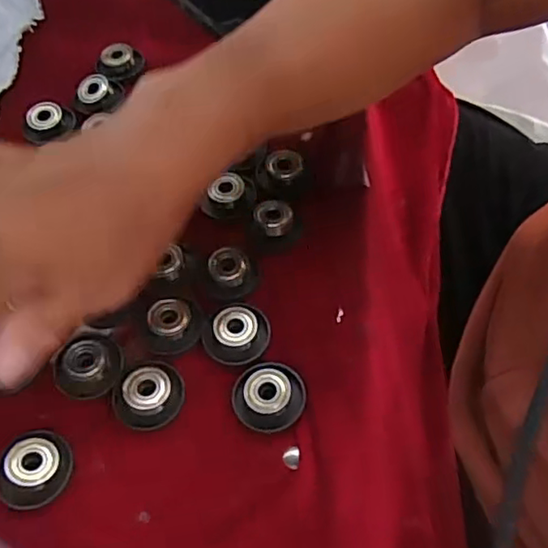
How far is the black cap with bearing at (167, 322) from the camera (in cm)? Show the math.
Opposite edges: (139, 324), (202, 324)
True size ~ 3.1 cm
Size in the image = 202 - 139 = 63 px
Focal length ~ 590 px
Depth = focal length * true size / size in the image = 590 * 3.1 / 63 = 29.0 cm
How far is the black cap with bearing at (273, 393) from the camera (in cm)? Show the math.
Opposite edges: (231, 398), (306, 398)
True size ~ 3.5 cm
Size in the image = 306 - 231 = 75 px
Depth = focal length * true size / size in the image = 590 * 3.5 / 75 = 27.5 cm
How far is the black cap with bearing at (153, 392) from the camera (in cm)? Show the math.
Opposite edges: (112, 396), (185, 396)
True size ~ 3.4 cm
Size in the image = 185 - 112 = 73 px
Depth = focal length * true size / size in the image = 590 * 3.4 / 73 = 27.5 cm
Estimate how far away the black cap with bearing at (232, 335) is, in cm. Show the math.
Opposite edges: (202, 335), (270, 335)
True size ~ 3.3 cm
Size in the image = 270 - 202 = 68 px
Depth = focal length * true size / size in the image = 590 * 3.3 / 68 = 28.6 cm
